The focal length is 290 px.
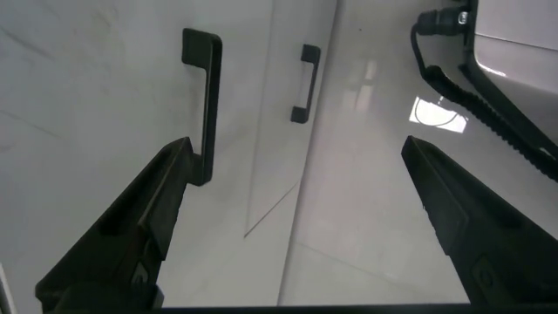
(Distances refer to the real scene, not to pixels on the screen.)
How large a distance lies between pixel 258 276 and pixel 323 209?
0.252 meters

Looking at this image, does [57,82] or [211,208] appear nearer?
[57,82]

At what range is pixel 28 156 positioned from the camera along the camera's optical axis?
132 mm

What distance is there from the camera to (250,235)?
0.395 metres

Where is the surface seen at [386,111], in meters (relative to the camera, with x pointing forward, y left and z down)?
(0.552, -0.215, -0.098)

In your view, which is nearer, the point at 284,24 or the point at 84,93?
the point at 84,93

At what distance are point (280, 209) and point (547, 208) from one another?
0.463 m

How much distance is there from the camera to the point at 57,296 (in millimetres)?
62

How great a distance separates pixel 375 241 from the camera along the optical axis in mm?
633

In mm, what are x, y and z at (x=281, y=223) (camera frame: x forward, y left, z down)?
(503, -8, 110)

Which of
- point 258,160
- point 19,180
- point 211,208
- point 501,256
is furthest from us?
point 258,160

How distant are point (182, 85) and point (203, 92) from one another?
0.024 meters

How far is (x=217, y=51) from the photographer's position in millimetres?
195

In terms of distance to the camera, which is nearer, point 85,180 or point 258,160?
point 85,180

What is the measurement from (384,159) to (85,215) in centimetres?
53.0

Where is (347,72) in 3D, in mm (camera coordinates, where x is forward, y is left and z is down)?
(565, -141, -177)

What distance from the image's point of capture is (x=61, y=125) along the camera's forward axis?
0.141 metres

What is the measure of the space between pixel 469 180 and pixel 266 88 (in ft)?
0.831

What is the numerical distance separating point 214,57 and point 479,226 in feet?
0.584

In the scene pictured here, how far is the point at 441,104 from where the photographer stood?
1.666 feet

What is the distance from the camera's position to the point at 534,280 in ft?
0.202

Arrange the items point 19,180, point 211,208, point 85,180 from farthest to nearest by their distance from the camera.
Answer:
1. point 211,208
2. point 85,180
3. point 19,180

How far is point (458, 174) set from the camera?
9.3 cm
